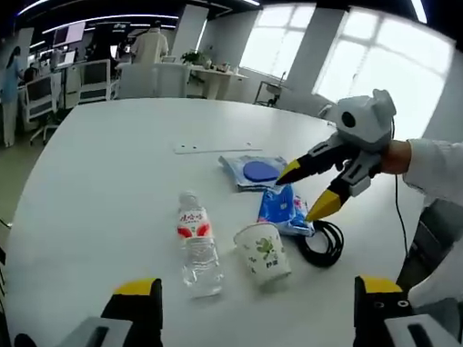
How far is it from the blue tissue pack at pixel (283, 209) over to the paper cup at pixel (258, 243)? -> Approx. 155 millimeters.
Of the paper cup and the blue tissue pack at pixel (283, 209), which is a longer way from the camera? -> The blue tissue pack.
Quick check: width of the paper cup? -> Approx. 59 millimeters.
